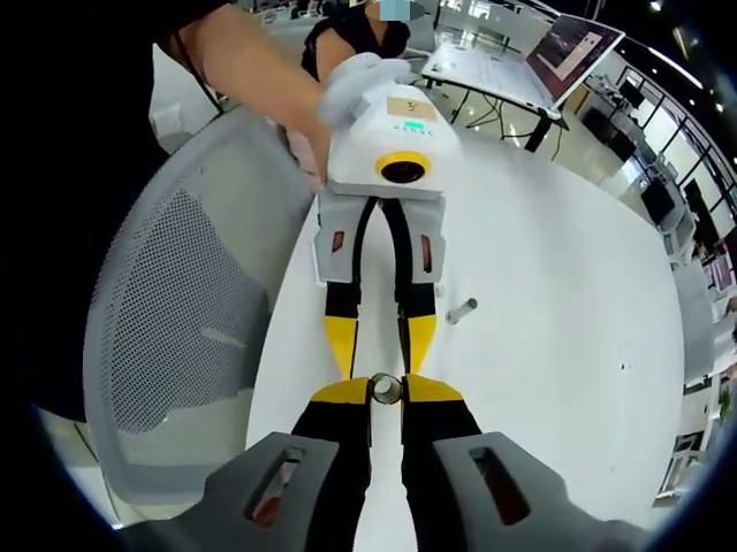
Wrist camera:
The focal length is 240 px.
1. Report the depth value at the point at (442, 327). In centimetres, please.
The camera is 26.9 cm from the point at (442, 327).
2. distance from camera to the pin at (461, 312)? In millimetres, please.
Somewhere near 237 mm.
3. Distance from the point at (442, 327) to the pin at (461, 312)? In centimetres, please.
Roughly 4.0 cm in a straight line.
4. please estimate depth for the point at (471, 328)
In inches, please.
I'd estimate 10.6 in.
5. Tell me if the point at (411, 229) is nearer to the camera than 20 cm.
Yes
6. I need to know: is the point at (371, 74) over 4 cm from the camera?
Yes
